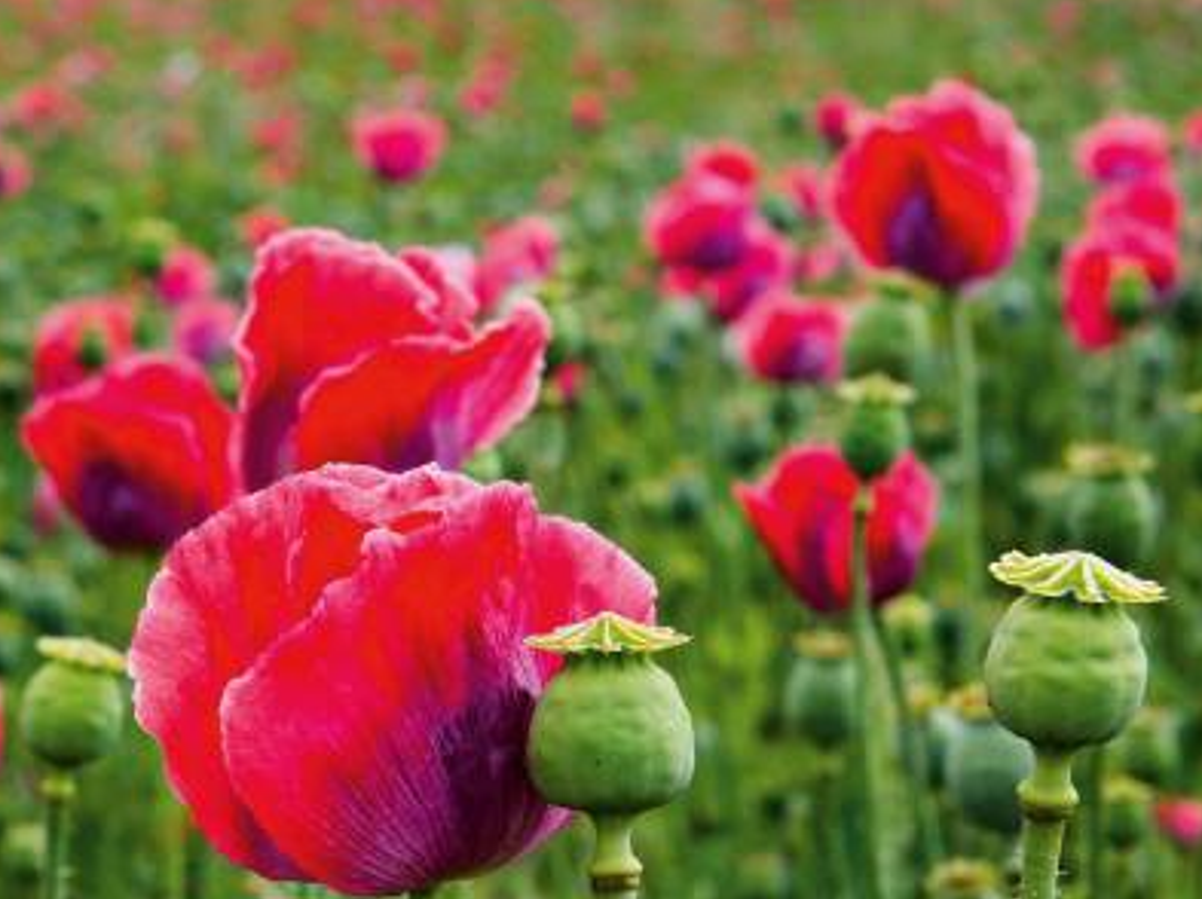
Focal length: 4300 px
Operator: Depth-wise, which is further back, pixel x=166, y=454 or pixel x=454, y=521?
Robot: pixel x=166, y=454
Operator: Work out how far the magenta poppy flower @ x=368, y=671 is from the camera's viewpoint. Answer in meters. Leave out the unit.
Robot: 0.717
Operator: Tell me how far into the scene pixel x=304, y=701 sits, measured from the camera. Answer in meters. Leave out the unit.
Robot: 0.718
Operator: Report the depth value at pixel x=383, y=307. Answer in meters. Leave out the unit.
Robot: 0.920
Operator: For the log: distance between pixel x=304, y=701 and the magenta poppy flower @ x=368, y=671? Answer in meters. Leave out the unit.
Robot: 0.012
